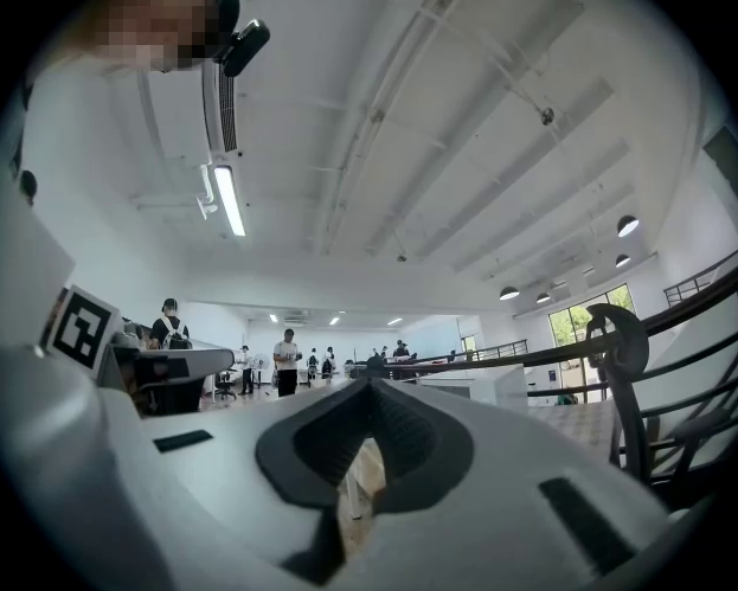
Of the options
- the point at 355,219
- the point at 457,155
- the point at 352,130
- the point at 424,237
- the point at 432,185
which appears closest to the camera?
the point at 352,130

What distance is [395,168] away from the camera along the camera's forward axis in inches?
91.99

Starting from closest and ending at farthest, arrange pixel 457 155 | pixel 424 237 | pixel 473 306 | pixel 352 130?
pixel 352 130 < pixel 457 155 < pixel 424 237 < pixel 473 306

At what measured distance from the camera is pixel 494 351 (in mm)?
5105

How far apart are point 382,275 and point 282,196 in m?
2.875

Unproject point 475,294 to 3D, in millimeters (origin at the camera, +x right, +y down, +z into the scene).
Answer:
(3504, -24, 5366)

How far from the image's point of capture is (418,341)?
583.3 centimetres

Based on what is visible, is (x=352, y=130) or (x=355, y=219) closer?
(x=352, y=130)

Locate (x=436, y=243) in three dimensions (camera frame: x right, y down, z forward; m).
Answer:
(1.674, -1.287, 4.158)

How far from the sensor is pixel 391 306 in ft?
14.290

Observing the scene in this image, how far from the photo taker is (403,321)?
5.752 meters

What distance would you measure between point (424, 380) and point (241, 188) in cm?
331.5

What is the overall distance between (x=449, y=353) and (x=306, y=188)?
5861 mm

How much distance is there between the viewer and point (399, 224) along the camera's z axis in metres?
3.344

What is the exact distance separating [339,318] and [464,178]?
4861mm

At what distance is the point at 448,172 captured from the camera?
2.431m

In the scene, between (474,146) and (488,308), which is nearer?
(474,146)

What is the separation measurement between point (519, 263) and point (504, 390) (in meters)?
5.999

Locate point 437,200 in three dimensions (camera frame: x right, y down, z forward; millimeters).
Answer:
(1315, -1804, 3033)

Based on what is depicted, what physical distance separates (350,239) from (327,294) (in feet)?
4.332

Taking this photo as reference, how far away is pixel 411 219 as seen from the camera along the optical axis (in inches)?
137.49

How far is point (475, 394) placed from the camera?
540 mm
